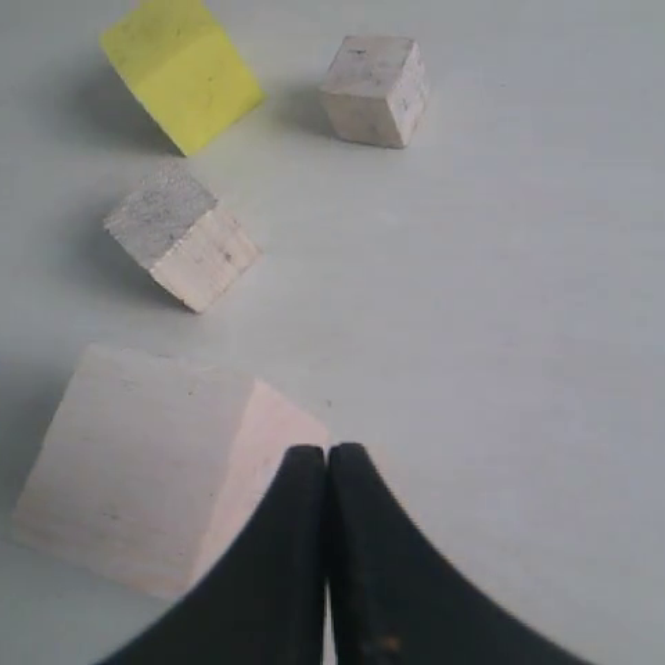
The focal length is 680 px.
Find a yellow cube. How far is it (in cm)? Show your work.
Location: (171, 51)
Edges: (139, 99), (225, 34)
Apparent size = sqrt((225 - 139)**2 + (99 - 34)**2) = 108 px
Actual size ~ 5.9 cm
Distance from the camera = focal length * actual size / apparent size = 680 * 5.9 / 108 = 37.1 cm
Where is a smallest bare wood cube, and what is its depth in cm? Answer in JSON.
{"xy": [173, 227], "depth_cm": 31.2}
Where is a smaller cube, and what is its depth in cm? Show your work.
Location: (373, 93)
Edges: (366, 143), (384, 37)
Apparent size = sqrt((384 - 366)**2 + (143 - 37)**2) = 108 px
Actual size ~ 5.3 cm
Distance from the camera = focal length * actual size / apparent size = 680 * 5.3 / 108 = 33.4 cm
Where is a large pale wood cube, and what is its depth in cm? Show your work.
Location: (164, 449)
Edges: (125, 584), (215, 369)
Apparent size = sqrt((215 - 125)**2 + (584 - 369)**2) = 233 px
Actual size ~ 7.5 cm
Distance from the camera = focal length * actual size / apparent size = 680 * 7.5 / 233 = 21.9 cm
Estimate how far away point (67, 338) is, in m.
0.387
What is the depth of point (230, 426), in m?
0.232
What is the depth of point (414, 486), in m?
0.283
